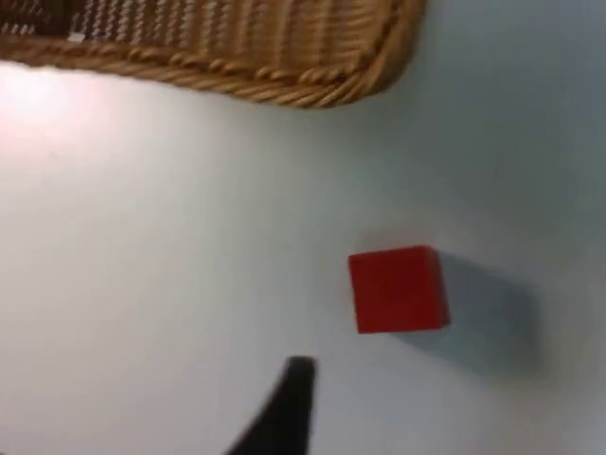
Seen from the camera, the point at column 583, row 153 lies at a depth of 35.7 cm.
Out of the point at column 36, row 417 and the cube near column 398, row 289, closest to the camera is the cube near column 398, row 289.
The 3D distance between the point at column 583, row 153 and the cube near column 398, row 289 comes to 14.3 cm.
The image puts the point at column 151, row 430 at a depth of 45.8 cm.
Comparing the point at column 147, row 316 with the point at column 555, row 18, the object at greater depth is the point at column 147, row 316.
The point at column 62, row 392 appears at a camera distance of 49.6 cm.
